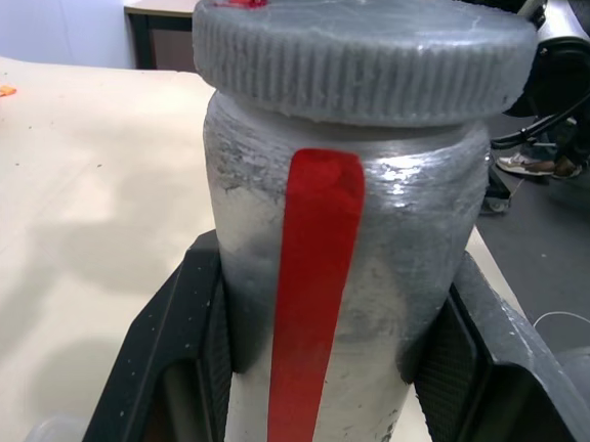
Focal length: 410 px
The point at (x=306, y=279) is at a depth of 59 mm.
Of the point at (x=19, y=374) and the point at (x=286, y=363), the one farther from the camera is the point at (x=19, y=374).
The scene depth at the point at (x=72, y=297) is 275 mm.
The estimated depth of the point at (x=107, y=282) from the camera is 286 mm.
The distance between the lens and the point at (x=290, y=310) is 62 mm.
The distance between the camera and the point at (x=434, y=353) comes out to 72 mm.
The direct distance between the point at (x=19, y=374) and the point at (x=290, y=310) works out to 239 mm.
